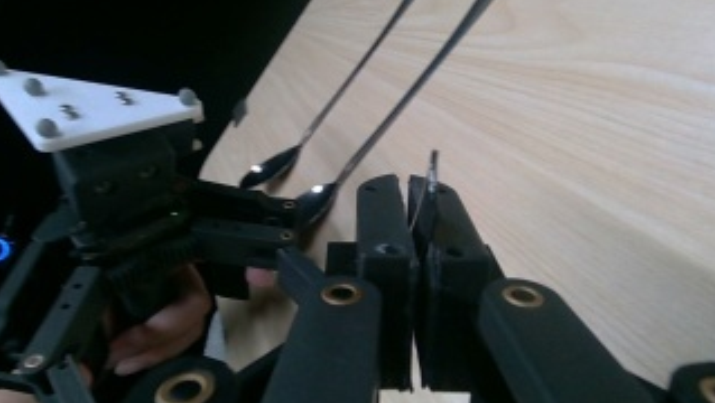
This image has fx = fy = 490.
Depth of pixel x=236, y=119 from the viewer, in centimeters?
Depth: 52.1 cm.
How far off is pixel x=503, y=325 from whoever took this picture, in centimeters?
6.4 cm, roughly.
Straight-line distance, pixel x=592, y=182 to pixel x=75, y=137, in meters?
0.187 m
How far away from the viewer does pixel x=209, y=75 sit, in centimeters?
It's roughly 103.2 cm from the lens.
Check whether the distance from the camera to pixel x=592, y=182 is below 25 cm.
yes
